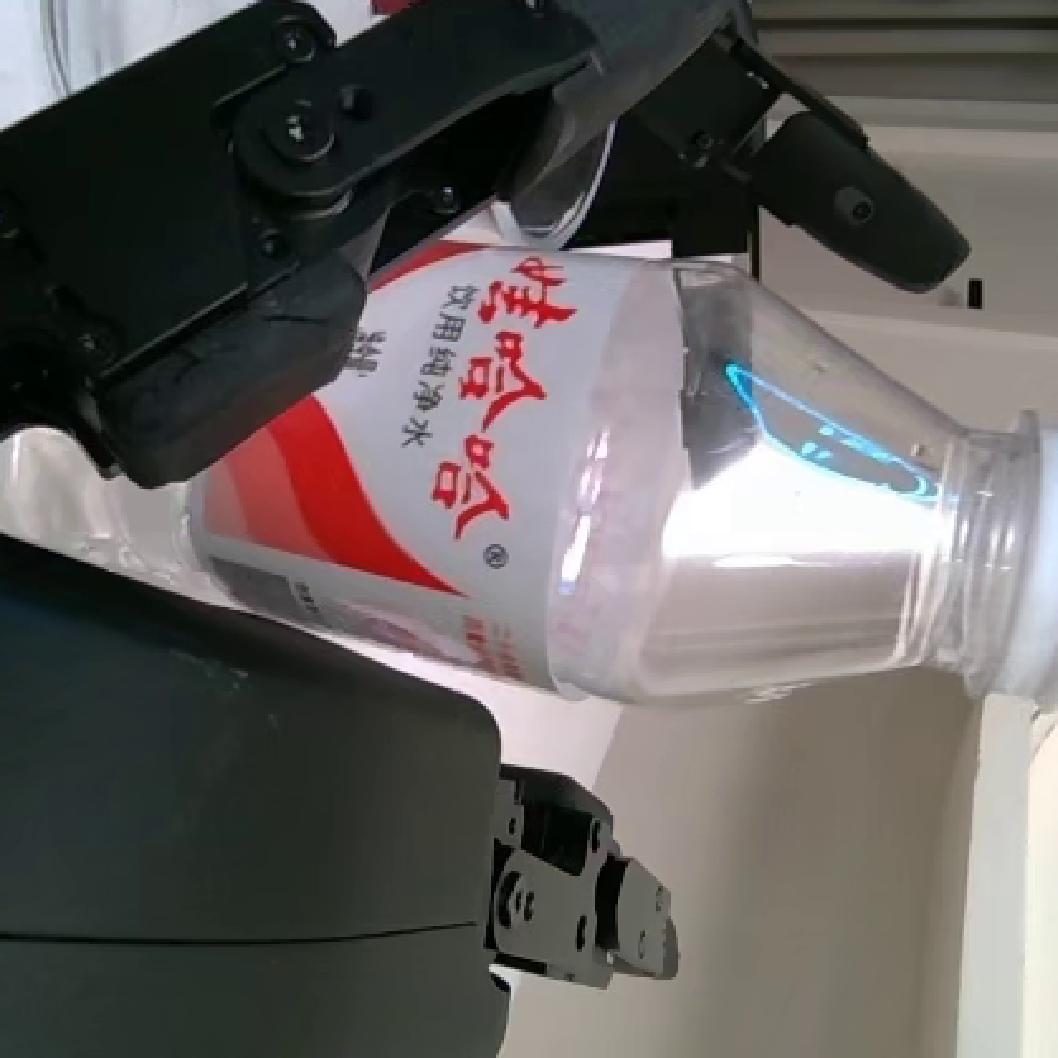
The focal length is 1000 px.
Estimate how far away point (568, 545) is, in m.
0.10
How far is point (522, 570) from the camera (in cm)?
10.3
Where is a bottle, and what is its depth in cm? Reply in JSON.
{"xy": [583, 474], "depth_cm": 10.2}
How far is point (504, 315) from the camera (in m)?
0.11
